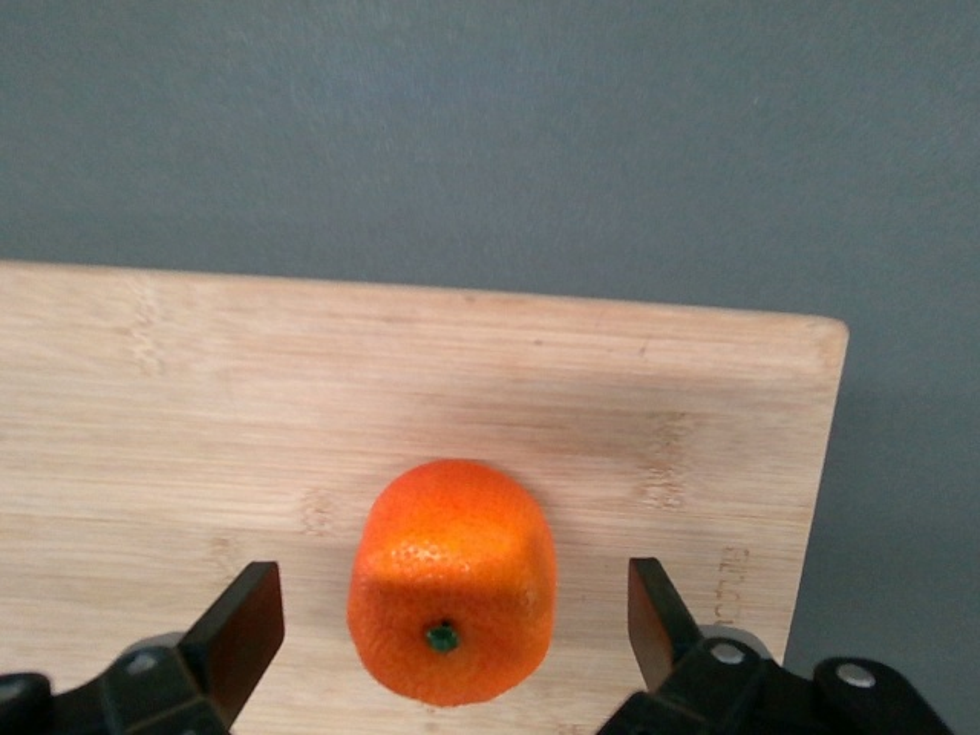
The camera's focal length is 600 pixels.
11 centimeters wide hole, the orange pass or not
yes
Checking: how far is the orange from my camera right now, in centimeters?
approximately 16.4 centimeters
